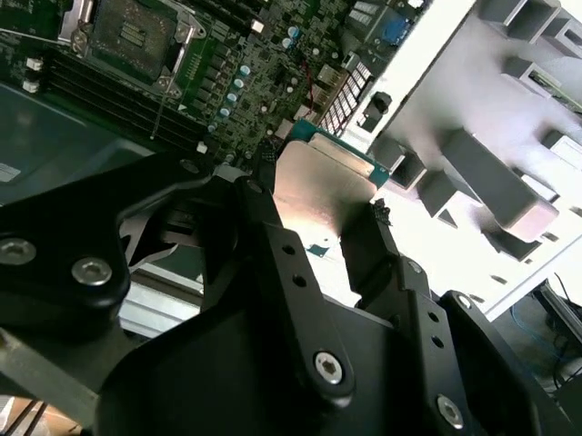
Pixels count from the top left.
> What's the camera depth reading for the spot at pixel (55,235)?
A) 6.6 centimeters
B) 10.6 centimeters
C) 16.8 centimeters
A
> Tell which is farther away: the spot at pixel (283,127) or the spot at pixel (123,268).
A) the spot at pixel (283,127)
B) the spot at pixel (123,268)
A
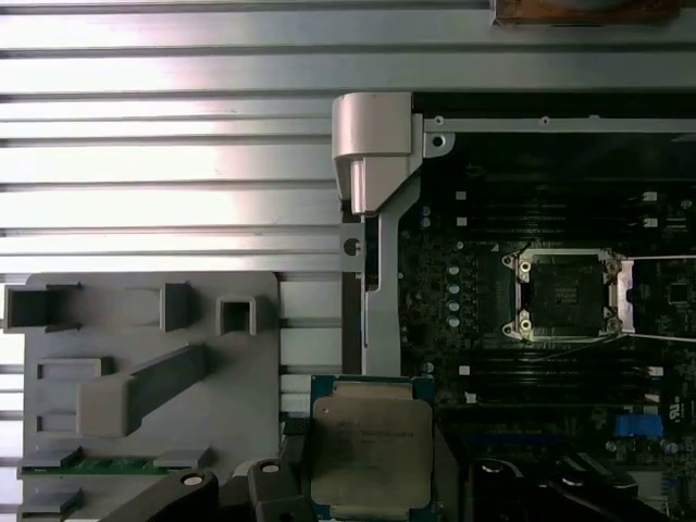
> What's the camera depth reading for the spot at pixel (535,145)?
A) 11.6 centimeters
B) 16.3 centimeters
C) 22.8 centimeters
C
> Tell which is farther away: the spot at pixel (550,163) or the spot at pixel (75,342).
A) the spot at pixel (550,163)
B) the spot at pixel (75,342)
B
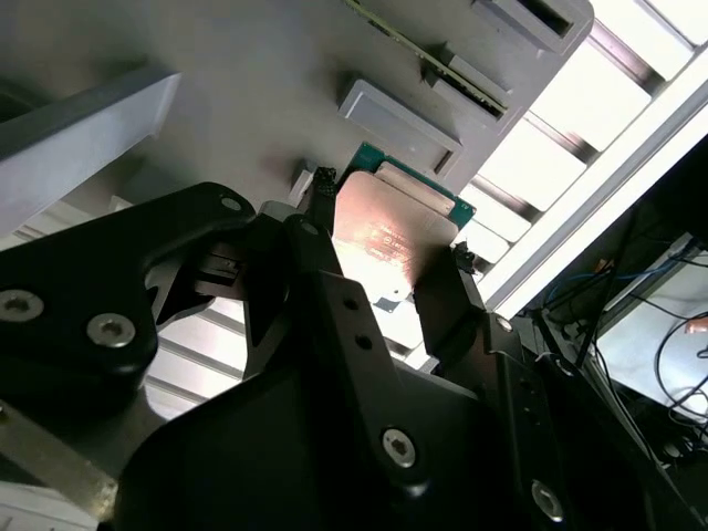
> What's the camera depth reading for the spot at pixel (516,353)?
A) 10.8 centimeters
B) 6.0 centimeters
A
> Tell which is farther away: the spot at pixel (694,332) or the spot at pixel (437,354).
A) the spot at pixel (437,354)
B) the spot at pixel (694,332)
B
